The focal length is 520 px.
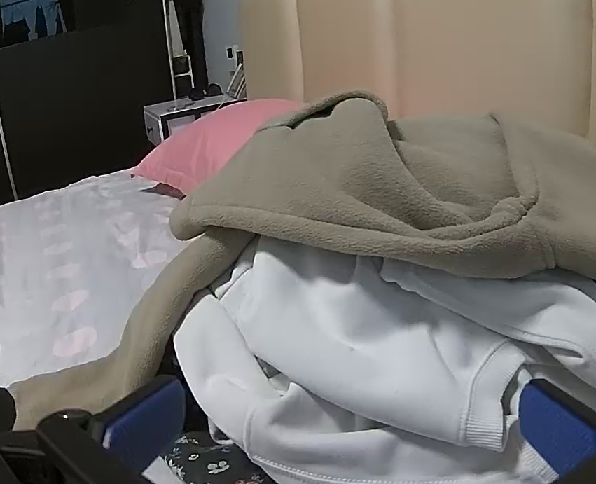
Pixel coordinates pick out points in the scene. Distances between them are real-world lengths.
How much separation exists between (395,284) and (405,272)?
15 mm

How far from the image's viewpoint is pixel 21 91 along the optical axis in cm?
220.9

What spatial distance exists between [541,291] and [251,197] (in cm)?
23.4

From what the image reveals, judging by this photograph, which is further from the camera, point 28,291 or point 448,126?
point 28,291

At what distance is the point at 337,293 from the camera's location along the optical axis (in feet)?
1.244

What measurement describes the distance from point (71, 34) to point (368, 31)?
1.794 metres

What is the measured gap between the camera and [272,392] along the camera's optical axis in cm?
37.1

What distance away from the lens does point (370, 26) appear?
1.063m

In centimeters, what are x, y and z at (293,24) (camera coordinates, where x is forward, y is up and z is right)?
(139.4, 61.9, -2.3)

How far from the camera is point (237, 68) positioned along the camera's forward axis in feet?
7.207

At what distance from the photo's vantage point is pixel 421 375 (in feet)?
1.064

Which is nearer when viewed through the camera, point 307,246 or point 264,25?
point 307,246

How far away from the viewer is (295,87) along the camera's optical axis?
1478mm

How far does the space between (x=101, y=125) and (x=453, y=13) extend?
204.0 cm

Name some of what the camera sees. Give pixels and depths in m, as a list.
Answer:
- white hoodie (398, 345): 0.353 m

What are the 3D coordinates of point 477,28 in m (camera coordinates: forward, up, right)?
(0.788, 0.363, 0.295)

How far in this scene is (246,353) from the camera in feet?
1.311

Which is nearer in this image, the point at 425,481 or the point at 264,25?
the point at 425,481
